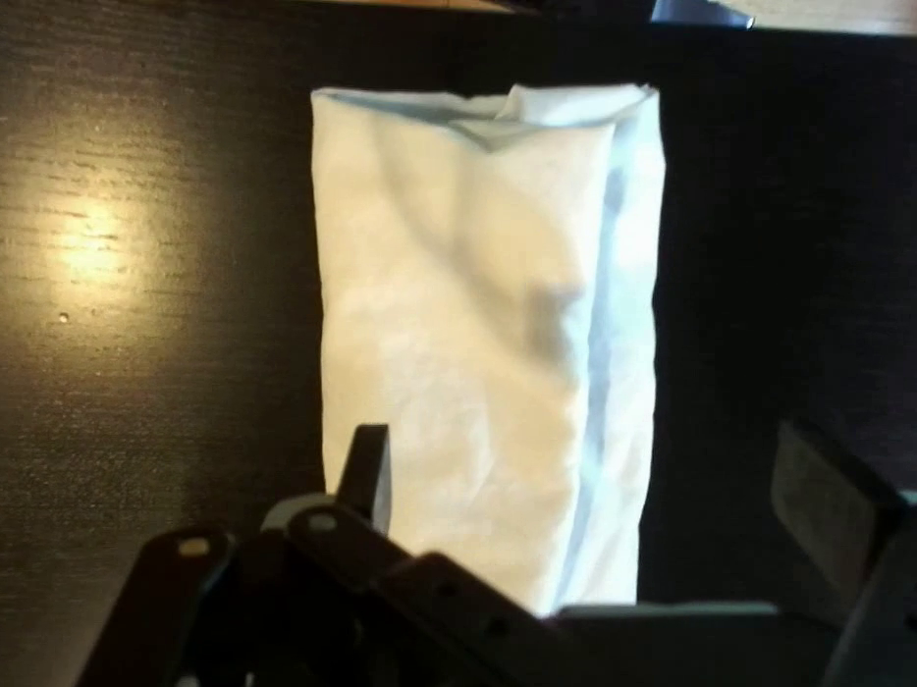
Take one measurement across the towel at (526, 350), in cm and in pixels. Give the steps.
True span ≈ 14.5 cm
Opposite edges: (321, 352), (653, 349)
Apparent span = sqrt((653 - 321)^2 + (352 - 349)^2) = 332 px
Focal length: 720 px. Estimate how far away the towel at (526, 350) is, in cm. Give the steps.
Depth = focal length * true span / apparent span = 720 * 14.5 / 332 = 31.4 cm
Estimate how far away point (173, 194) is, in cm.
30.2
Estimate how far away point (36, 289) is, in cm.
31.0
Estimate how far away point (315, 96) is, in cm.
28.7
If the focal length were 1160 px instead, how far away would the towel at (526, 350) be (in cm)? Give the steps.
Depth = focal length * true span / apparent span = 1160 * 14.5 / 332 = 50.7 cm
